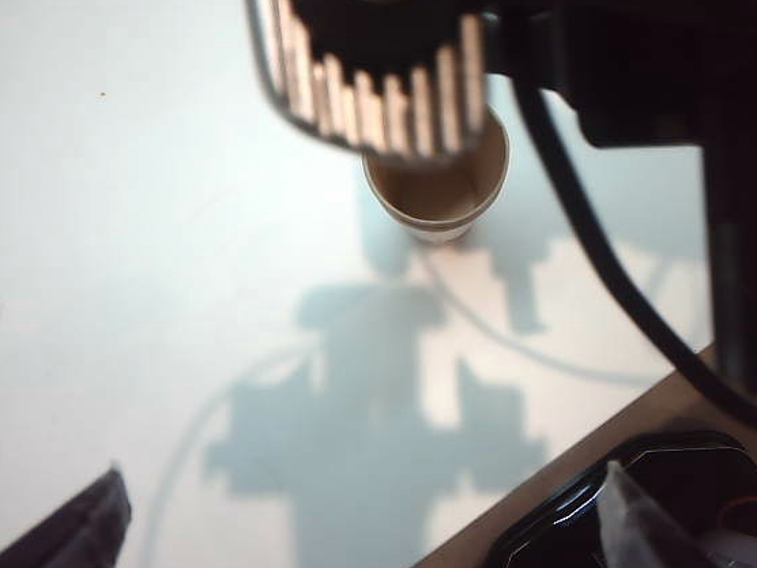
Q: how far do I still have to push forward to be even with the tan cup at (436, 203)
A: 305mm
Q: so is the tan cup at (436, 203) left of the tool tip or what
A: no
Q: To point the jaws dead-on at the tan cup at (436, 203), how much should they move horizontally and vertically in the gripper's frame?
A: 15mm to the right; 93mm down
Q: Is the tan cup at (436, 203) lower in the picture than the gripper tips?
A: no
